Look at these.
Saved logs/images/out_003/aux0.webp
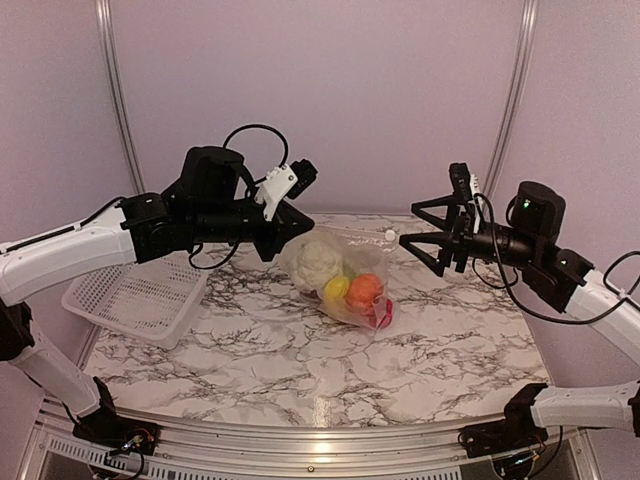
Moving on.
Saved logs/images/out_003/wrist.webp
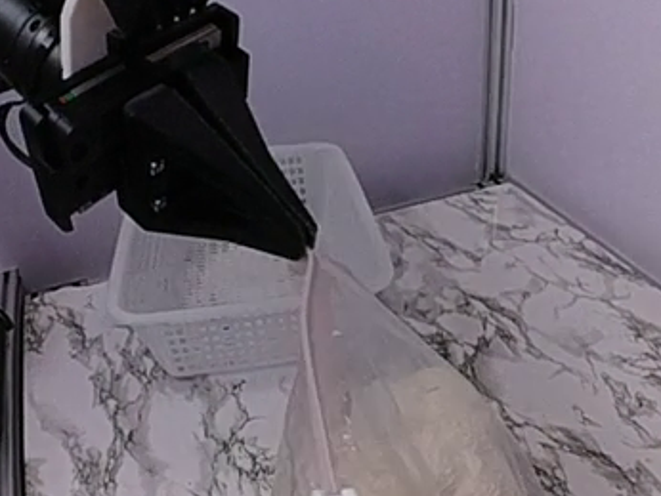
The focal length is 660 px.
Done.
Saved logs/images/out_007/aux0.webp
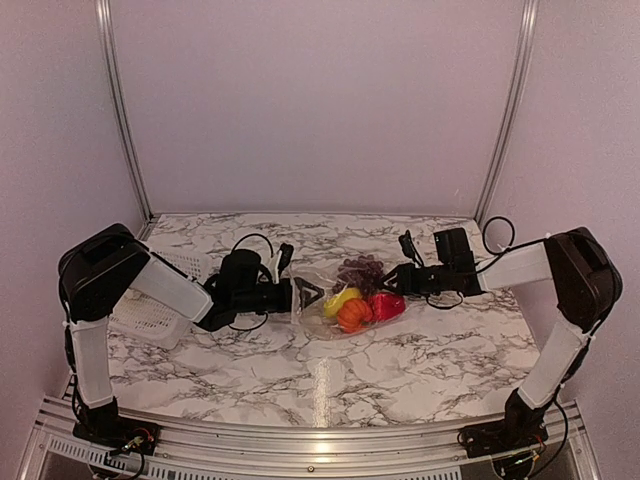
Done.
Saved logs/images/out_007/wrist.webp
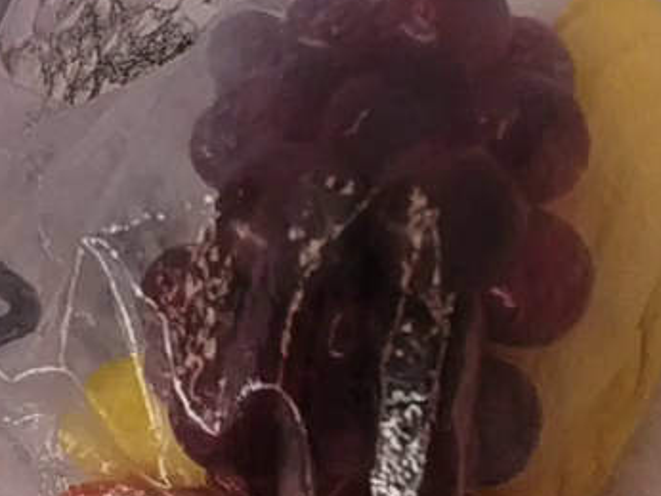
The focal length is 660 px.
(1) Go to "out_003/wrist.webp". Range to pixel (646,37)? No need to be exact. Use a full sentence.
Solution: Relative to the camera, pixel (646,37) sits at a depth of 0.67 meters.
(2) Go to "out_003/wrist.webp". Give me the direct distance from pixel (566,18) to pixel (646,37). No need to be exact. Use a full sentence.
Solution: The Euclidean distance from pixel (566,18) to pixel (646,37) measures 0.15 meters.
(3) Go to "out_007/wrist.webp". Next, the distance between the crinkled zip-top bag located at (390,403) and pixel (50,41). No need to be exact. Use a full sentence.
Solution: Between the crinkled zip-top bag located at (390,403) and pixel (50,41), the distance is 0.49 meters.
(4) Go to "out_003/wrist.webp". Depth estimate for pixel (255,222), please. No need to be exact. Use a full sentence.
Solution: Pixel (255,222) sits 0.24 meters from the camera.
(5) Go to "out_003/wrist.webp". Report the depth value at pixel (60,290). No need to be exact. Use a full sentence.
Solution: In camera coordinates, pixel (60,290) has a depth of 0.79 meters.
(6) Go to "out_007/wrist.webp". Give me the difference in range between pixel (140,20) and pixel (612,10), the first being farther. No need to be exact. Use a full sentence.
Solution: The extra depth of pixel (140,20) over pixel (612,10) is 0.23 meters.
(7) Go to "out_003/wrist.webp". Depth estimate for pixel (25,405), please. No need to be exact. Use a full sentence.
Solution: The range from the camera to pixel (25,405) is 0.61 meters.
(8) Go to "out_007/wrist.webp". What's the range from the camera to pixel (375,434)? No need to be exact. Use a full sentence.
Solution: Pixel (375,434) appears at a camera distance of 0.09 meters.
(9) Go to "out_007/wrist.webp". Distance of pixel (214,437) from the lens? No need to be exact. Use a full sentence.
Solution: From the lens, pixel (214,437) is about 0.10 meters away.
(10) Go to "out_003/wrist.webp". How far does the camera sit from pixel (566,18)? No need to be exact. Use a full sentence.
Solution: The distance between the lens and pixel (566,18) is 0.79 meters.
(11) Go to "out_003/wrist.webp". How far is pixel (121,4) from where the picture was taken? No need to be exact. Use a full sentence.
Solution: The range from the camera to pixel (121,4) is 0.19 meters.
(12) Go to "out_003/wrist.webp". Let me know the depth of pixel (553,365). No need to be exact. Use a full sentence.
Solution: The camera depth at pixel (553,365) is 0.62 meters.
